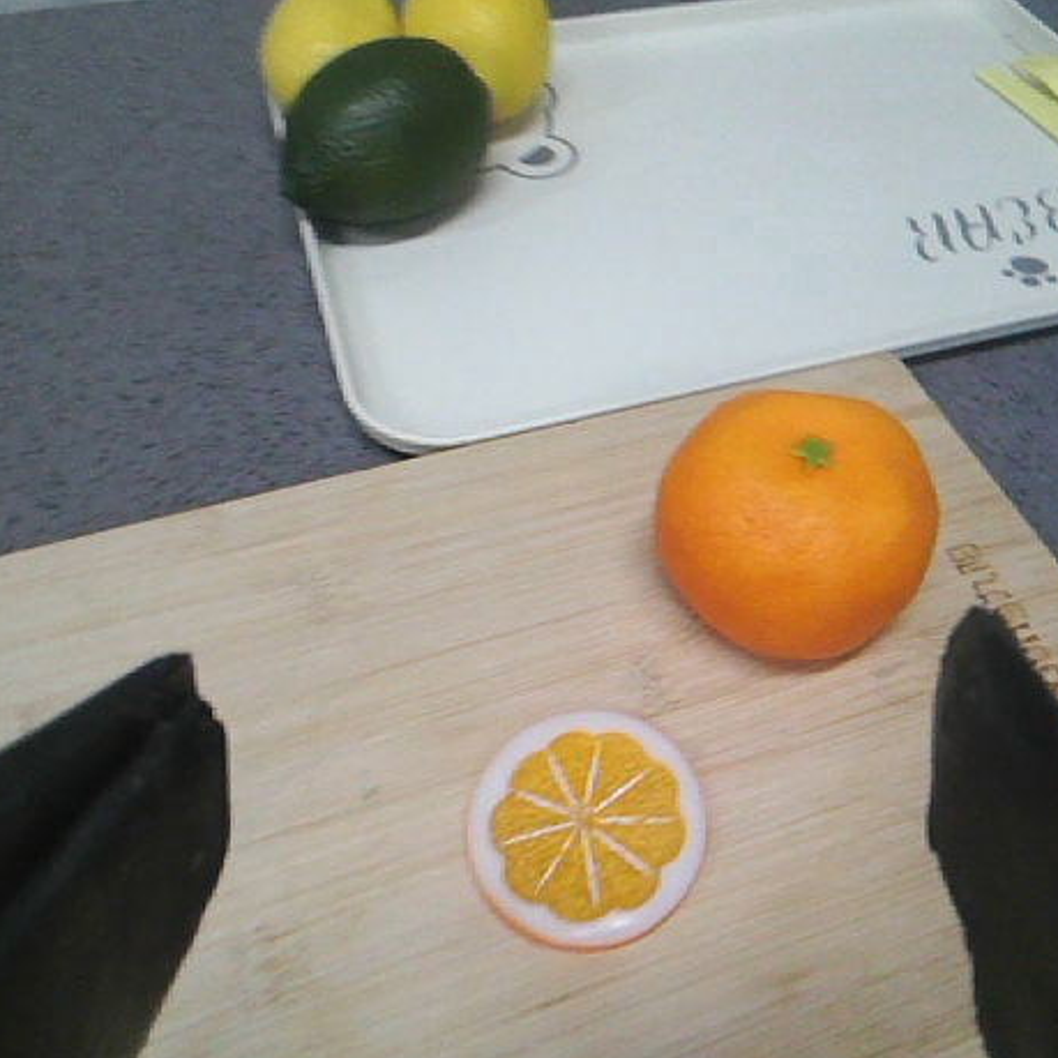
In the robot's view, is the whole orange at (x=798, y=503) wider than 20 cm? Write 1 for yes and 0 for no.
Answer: 0
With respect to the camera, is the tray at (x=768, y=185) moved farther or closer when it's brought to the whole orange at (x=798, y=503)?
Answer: closer
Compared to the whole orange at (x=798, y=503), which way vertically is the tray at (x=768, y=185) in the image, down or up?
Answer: up
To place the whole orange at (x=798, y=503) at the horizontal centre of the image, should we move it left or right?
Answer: left
